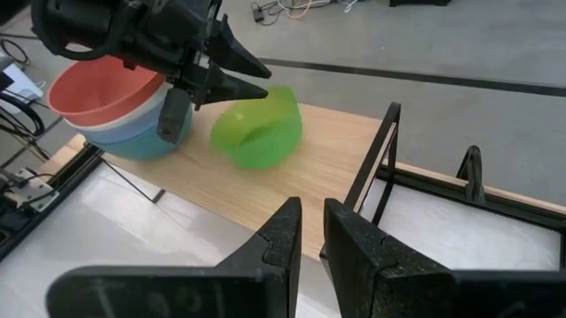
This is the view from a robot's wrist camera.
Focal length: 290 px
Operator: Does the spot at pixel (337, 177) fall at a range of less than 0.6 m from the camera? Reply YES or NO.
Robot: YES
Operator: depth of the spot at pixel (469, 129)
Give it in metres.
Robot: Depth: 1.539 m.
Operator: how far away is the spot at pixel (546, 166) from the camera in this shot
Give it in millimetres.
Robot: The camera is 1311 mm from the spot at pixel (546, 166).
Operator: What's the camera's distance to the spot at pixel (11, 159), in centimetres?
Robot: I'd say 238.8 cm.
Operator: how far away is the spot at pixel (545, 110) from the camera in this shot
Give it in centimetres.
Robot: Approximately 149.9 cm.
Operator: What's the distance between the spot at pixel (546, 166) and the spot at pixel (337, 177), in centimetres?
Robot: roughly 149.6 cm
